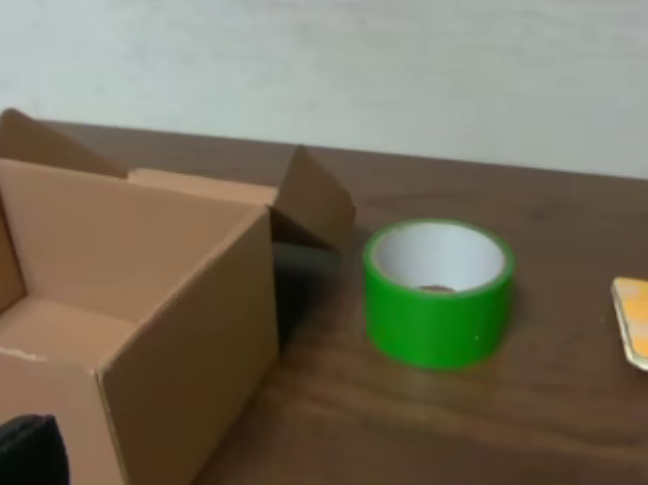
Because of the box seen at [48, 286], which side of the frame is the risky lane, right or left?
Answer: left
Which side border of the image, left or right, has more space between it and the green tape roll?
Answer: left
